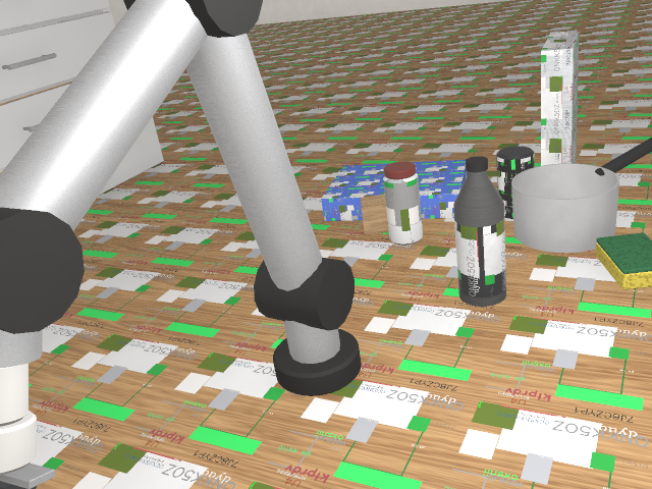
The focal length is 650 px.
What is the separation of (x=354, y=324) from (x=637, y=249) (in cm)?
43.9

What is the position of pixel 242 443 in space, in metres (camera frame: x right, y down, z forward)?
(-0.096, 0.231, 0.757)

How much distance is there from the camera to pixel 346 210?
1.30 meters

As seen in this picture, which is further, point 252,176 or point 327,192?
point 327,192

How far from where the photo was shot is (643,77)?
200.2 centimetres

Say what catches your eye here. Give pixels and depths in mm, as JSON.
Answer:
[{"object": "jar", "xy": [402, 203], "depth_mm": 1132}, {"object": "block", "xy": [374, 214], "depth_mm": 1218}, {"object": "box", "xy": [559, 98], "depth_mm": 1187}, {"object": "bottle", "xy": [480, 237], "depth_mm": 905}]

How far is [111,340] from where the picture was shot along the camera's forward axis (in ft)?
3.32

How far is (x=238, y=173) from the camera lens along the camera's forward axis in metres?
0.68

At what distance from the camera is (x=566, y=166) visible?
1.16 metres

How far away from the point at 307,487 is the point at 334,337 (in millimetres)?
200

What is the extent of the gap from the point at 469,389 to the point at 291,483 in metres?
0.24

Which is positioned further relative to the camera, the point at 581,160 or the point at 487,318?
the point at 581,160

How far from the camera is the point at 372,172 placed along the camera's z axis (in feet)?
4.60

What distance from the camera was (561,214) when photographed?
3.396 feet

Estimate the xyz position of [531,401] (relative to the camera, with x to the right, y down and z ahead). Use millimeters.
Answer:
(237, 182, 752)

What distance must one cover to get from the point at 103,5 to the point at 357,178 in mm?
871

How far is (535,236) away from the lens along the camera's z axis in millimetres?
1080
